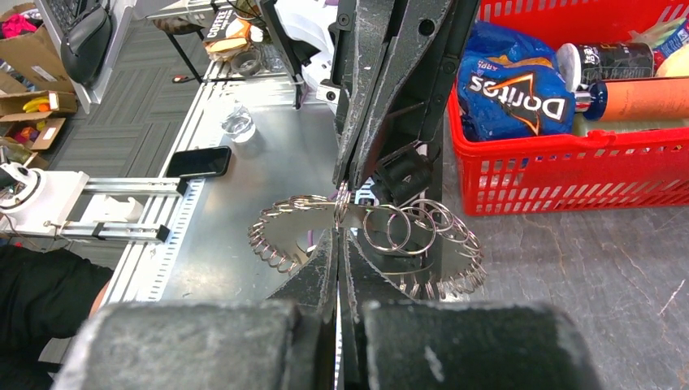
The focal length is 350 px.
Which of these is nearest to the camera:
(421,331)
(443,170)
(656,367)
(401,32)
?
(421,331)

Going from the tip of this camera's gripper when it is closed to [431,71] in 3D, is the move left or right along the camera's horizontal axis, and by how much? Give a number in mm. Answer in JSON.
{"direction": "right", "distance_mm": 50}

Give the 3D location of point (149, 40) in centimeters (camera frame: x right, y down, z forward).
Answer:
(-149.8, -120.2, 268.1)

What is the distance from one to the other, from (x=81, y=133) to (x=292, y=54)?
2.393m

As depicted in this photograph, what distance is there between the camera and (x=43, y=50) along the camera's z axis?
7.264 feet

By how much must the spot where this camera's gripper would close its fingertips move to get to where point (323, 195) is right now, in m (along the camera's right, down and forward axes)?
(-0.035, -0.018, 0.530)

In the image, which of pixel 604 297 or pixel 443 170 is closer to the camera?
pixel 604 297

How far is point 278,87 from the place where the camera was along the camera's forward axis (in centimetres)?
86.5

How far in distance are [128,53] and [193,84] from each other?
2.750ft

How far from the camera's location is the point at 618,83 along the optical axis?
464mm

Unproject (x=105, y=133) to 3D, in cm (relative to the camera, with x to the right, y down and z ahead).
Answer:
(-151.2, -39.5, 220.7)

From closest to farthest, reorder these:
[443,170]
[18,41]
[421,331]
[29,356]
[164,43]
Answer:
[421,331], [443,170], [29,356], [18,41], [164,43]

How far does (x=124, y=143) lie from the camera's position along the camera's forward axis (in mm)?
2117

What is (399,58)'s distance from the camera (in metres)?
0.157

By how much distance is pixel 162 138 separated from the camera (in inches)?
81.33

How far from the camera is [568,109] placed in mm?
472

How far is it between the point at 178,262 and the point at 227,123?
0.312 m

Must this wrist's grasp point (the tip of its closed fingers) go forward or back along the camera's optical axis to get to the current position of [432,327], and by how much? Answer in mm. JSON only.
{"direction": "back", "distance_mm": 117}

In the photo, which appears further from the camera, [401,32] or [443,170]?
[443,170]

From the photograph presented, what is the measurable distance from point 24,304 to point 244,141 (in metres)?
0.569

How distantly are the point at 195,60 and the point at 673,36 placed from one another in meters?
2.455

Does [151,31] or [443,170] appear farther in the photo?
[151,31]

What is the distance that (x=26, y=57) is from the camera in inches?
89.56

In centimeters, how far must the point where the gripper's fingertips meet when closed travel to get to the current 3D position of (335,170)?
2.9

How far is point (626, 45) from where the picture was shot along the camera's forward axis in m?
0.506

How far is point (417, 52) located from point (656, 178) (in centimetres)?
47.4

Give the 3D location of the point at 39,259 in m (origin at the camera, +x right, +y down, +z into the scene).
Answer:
(-0.692, 0.146, 0.789)
